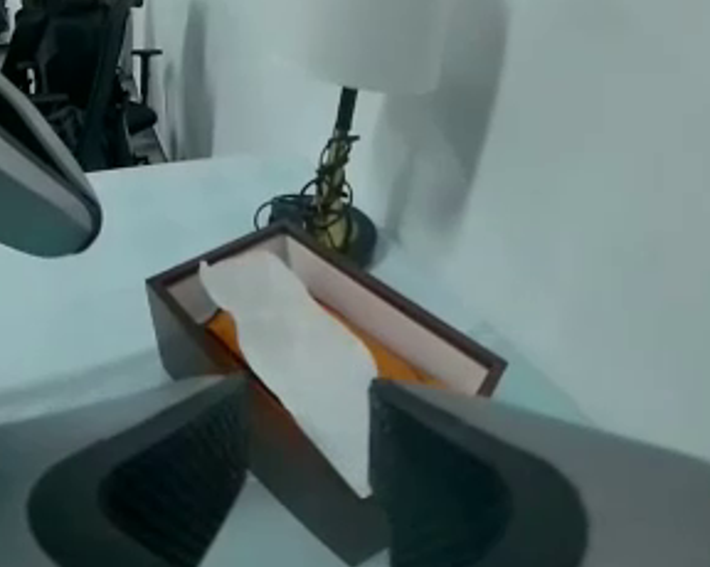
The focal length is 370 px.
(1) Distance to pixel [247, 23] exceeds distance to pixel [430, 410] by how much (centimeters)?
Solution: 57
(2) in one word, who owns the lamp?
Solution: unknown
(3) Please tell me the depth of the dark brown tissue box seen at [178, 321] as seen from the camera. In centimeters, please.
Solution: 22
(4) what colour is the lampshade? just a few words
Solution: white or light grey
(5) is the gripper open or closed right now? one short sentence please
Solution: the gripper is open.
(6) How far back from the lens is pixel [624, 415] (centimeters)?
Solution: 30
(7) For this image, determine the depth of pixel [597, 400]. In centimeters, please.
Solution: 32
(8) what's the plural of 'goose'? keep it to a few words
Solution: it's geese
